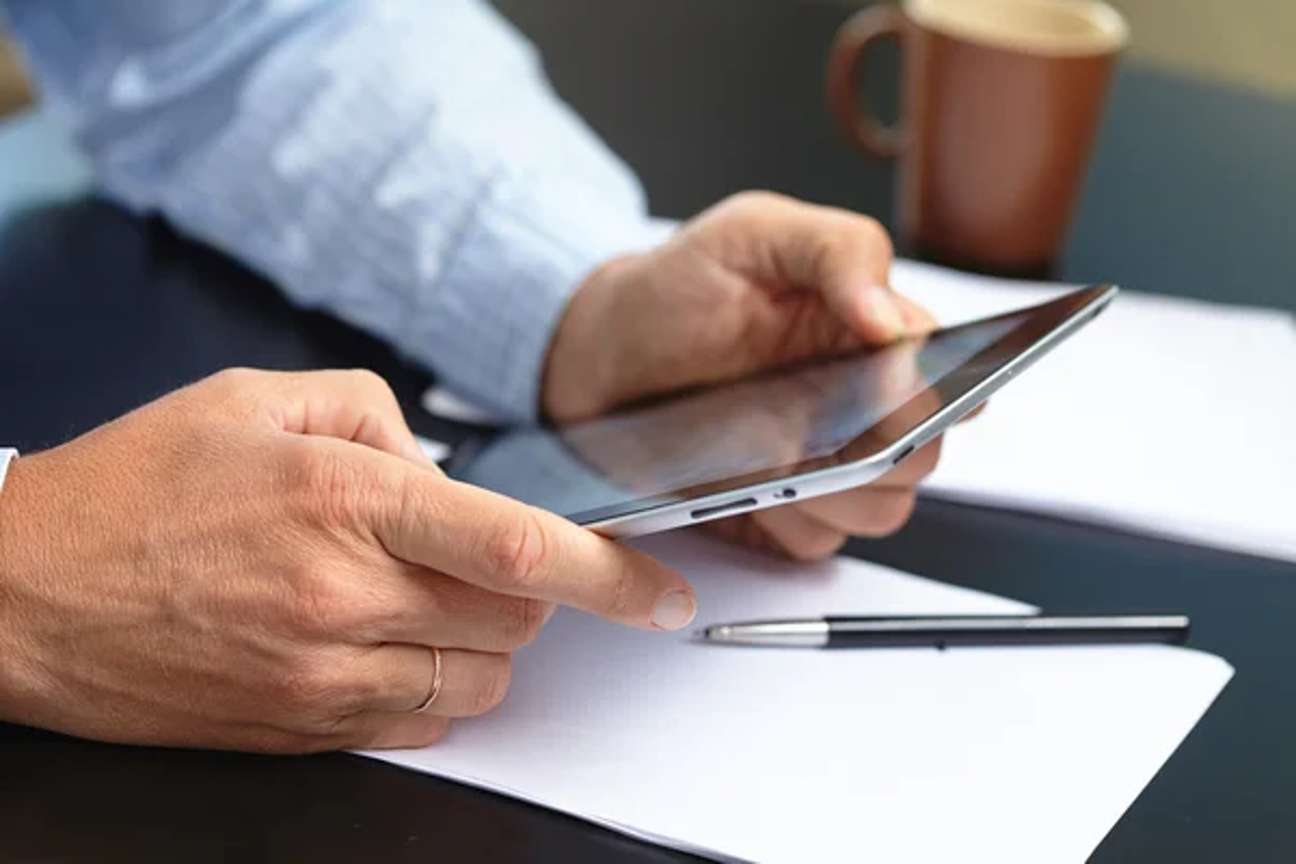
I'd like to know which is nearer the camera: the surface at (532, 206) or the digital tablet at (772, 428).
Should be the digital tablet at (772, 428).

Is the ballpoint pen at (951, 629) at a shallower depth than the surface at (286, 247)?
Yes.

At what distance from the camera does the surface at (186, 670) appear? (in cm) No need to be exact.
The surface at (186, 670) sits about 67cm away.

